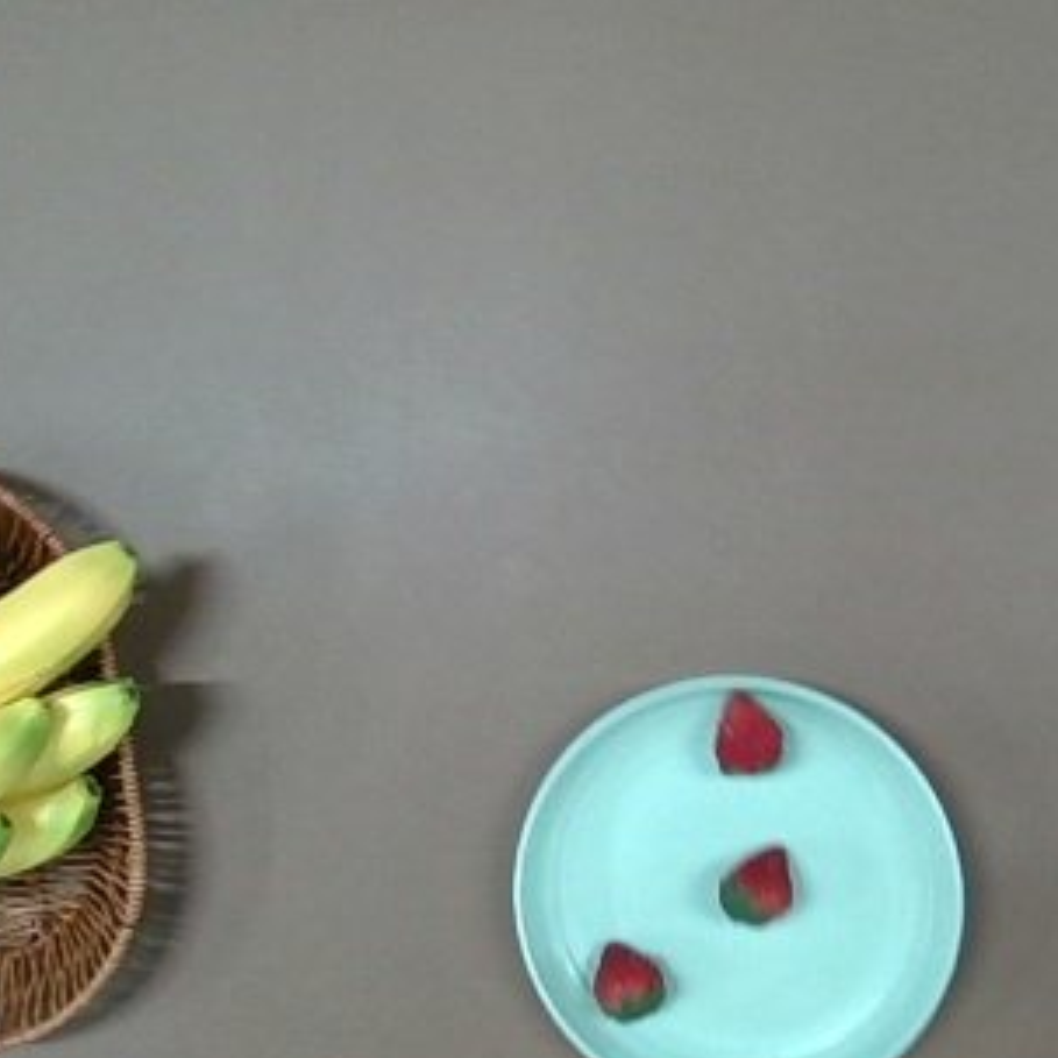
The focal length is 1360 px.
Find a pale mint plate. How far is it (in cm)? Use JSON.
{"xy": [790, 1014], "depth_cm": 61.9}
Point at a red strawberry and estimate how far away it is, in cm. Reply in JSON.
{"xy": [759, 888], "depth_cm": 60.3}
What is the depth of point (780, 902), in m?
0.604
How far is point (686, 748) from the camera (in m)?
0.612
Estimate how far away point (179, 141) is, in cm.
61.0
